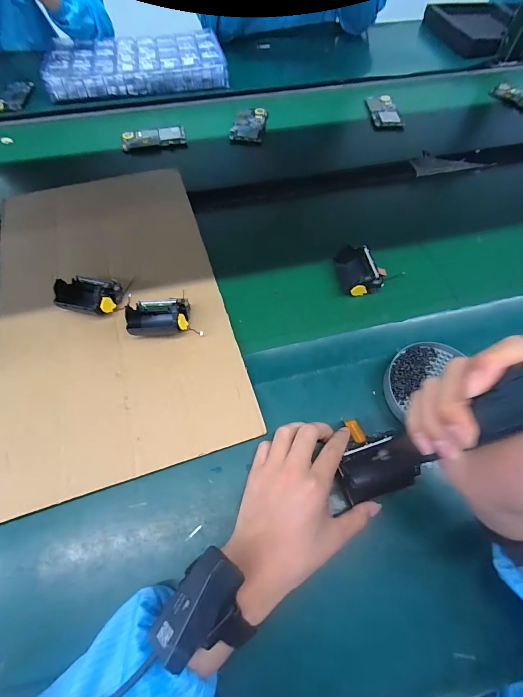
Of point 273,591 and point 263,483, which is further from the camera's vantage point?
point 263,483

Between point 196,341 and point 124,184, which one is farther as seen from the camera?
point 124,184

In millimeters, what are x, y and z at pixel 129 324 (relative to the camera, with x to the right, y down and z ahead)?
(-164, -30, 406)

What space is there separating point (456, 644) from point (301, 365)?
29.7 centimetres

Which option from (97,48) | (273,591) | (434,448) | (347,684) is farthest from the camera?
(97,48)

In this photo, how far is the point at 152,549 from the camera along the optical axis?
12.57 inches

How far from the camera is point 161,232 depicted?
531 mm

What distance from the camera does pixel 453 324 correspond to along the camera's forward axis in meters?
0.447

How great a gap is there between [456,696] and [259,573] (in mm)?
198

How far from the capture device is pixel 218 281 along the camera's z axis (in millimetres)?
481

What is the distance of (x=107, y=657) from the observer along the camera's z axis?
0.245 meters

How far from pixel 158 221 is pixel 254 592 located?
0.520 m

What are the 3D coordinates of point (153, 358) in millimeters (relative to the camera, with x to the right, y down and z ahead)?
(-136, 13, 411)

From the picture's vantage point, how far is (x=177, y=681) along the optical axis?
0.229 m

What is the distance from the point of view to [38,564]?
0.313 meters

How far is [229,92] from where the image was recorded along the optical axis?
748mm

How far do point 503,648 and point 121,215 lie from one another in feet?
2.324

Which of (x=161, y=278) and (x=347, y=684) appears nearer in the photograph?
(x=347, y=684)

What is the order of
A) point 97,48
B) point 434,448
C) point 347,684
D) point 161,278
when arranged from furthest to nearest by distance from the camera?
point 97,48 > point 161,278 > point 347,684 > point 434,448

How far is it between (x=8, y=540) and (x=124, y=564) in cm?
11.6

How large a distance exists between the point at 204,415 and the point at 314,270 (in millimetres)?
281

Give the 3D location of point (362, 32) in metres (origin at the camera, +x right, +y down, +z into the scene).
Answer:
(0.290, -0.905, 0.937)

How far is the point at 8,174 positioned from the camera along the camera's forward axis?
598 mm
